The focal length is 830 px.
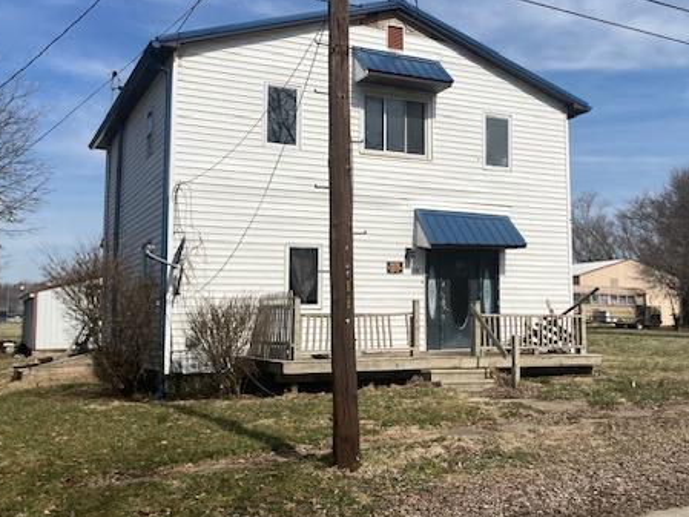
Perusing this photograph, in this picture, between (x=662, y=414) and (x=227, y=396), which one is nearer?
(x=662, y=414)

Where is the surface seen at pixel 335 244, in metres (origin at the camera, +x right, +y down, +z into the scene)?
(-0.09, -0.13, 8.01)

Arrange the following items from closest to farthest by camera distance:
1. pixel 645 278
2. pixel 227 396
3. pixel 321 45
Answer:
1. pixel 227 396
2. pixel 321 45
3. pixel 645 278

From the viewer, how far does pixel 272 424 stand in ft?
36.2

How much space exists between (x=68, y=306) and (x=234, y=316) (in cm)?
331

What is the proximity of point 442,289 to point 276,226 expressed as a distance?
3936 mm

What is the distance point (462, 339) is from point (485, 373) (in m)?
2.74

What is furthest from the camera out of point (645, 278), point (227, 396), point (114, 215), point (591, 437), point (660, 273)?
point (645, 278)

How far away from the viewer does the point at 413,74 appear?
55.9 ft

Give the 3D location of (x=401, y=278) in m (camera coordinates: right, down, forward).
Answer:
(1.19, 0.41, 17.36)

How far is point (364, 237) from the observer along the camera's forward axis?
17063 millimetres

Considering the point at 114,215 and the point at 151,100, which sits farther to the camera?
the point at 114,215

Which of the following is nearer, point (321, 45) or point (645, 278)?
point (321, 45)

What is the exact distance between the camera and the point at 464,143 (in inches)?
720

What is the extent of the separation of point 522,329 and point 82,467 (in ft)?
35.9

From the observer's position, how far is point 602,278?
254 feet

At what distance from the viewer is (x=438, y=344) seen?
58.5 ft

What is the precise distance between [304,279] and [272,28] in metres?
5.06

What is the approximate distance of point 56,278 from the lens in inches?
601

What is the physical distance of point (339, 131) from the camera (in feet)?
26.4

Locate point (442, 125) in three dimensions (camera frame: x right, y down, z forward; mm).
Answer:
(2151, -2926, 18080)

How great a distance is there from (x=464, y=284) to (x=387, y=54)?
5208 mm

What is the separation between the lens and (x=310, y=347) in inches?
605
